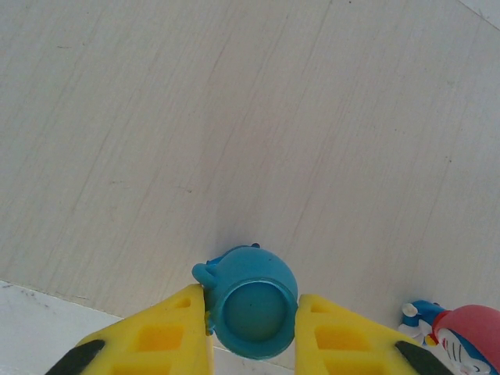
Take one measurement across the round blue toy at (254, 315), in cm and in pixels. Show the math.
Actual span ~ 3.3 cm
Edge pixels: (236, 247), (266, 358)
Apparent span = sqrt((266 - 236)**2 + (358 - 247)**2) = 115 px
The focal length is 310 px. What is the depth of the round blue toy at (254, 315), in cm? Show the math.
Distance from the camera = focal length * actual span / apparent span = 310 * 3.3 / 115 = 8.9 cm
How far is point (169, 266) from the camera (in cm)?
11.9
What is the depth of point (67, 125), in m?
0.111
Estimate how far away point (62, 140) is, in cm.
11.0
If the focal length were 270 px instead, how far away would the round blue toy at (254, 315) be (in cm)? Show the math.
Distance from the camera = focal length * actual span / apparent span = 270 * 3.3 / 115 = 7.7 cm
